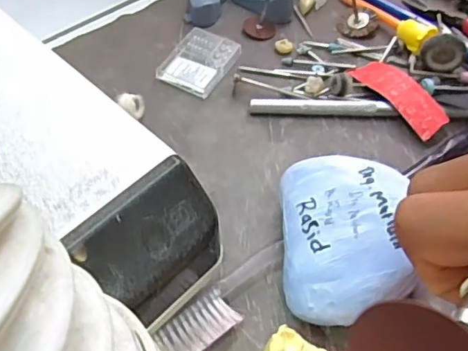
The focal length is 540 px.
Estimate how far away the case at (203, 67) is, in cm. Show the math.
Opposite edges: (220, 35), (177, 88)
Actual size ≈ 4.0 cm
Size in pixels = √((220 − 177)² + (88 − 35)²) = 68 px
Depth = focal length × actual size / size in pixels = 540 × 4.0 / 68 = 31.8 cm
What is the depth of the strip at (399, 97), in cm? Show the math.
Opposite edges: (366, 64), (439, 129)
Actual size ≈ 5.3 cm
Size in pixels = √((439 − 366)² + (129 − 64)²) = 98 px
Depth = focal length × actual size / size in pixels = 540 × 5.3 / 98 = 29.2 cm
